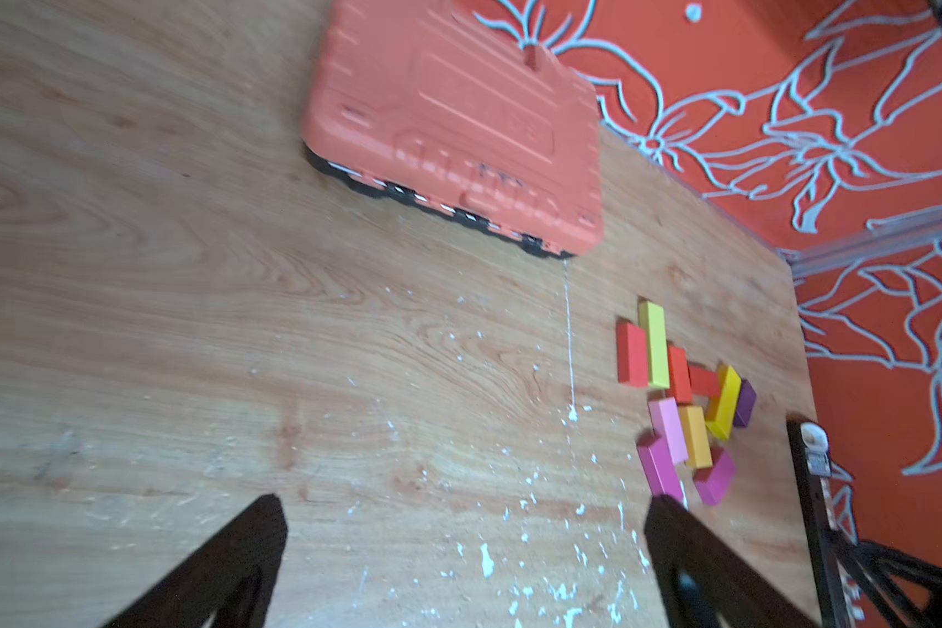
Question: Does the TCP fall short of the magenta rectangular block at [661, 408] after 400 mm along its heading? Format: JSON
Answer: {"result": false}

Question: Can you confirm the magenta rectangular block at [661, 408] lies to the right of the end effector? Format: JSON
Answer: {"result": true}

